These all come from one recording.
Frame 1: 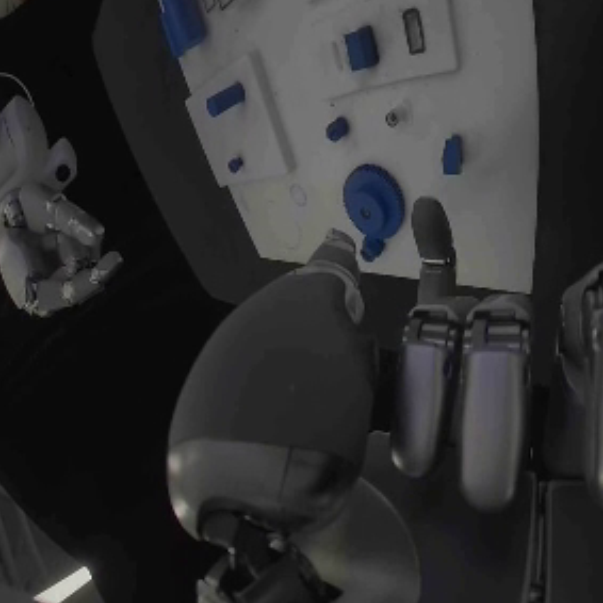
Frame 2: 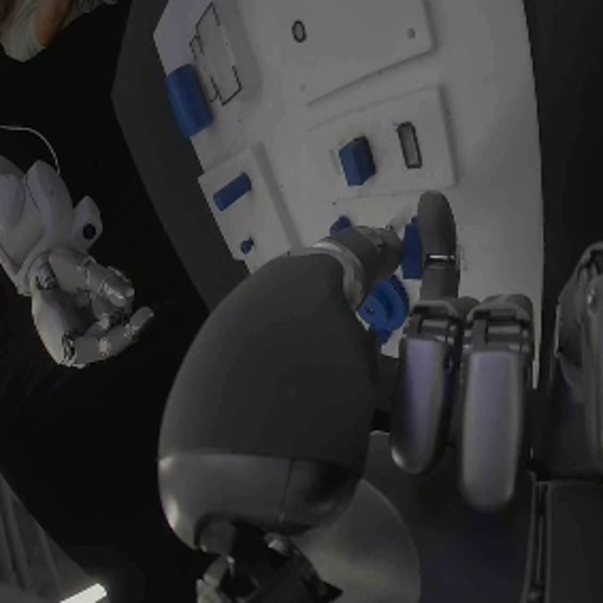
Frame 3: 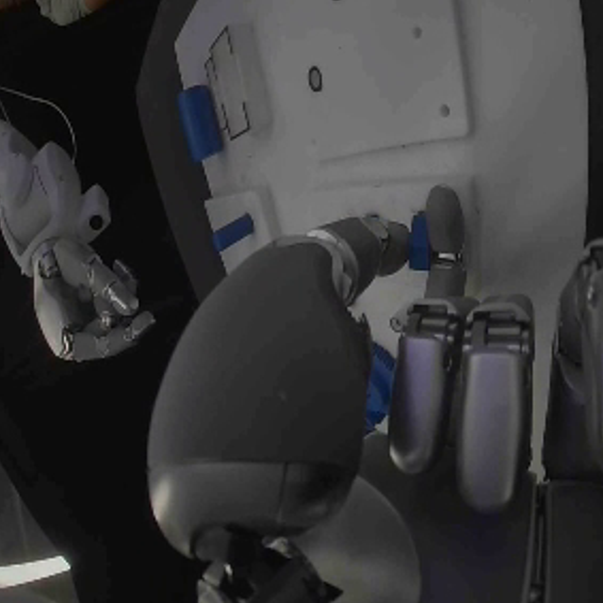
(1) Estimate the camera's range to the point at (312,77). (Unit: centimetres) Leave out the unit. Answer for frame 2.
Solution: 17.8
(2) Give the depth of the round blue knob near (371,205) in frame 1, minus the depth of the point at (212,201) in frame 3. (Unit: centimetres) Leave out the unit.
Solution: -10.4
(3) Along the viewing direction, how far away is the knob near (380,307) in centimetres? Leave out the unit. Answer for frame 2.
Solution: 24.4
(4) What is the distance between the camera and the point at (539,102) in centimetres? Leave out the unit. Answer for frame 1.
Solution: 12.0
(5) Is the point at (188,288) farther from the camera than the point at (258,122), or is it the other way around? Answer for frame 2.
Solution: point at (188,288)
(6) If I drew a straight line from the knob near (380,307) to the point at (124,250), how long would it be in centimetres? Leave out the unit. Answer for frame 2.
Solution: 144.4
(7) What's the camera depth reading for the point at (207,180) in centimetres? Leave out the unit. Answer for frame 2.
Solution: 35.6
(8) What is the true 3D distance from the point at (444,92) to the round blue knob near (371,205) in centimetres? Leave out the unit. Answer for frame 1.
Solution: 9.8
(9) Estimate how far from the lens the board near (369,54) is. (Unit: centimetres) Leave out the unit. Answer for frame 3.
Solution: 11.7
